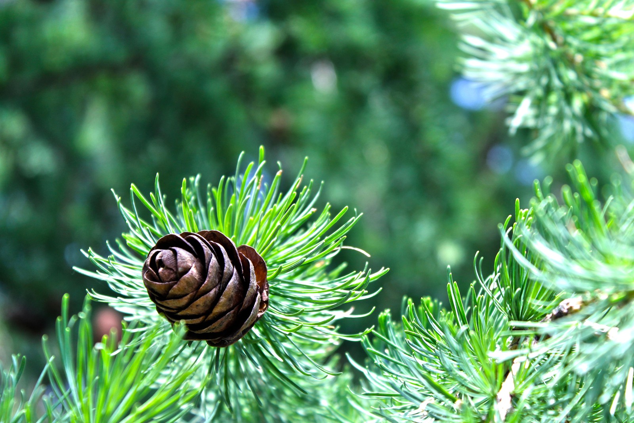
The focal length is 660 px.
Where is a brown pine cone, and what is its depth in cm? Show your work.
Position in the image: (207, 285)
Edge pixels: (149, 252), (261, 316)
Apparent size = √((261 − 149)² + (316 − 252)²) = 129 px
Real size ≈ 2.9 cm
Depth = focal length × real size ÷ apparent size = 660 × 2.9 ÷ 129 = 14.8 cm
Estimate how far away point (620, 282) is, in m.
0.12
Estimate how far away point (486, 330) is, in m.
0.15
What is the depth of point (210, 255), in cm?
15.0
